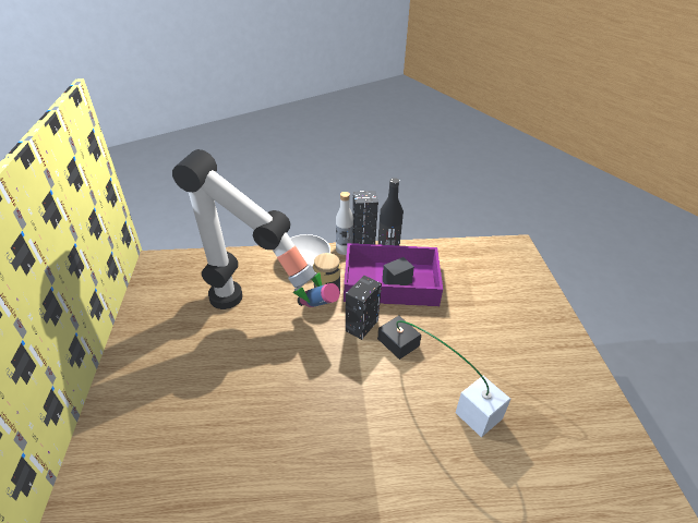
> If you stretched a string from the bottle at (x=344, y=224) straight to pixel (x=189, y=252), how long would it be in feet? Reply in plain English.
Close to 1.8 ft.
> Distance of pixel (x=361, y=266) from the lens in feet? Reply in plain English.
It's roughly 5.4 ft from the lens.
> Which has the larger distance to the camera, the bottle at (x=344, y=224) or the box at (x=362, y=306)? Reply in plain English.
The bottle, I'd say.
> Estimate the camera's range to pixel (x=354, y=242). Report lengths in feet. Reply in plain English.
5.4 ft or so.
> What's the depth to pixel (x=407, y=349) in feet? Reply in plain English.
Roughly 4.4 ft from the viewpoint.
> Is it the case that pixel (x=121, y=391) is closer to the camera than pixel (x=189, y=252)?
Yes
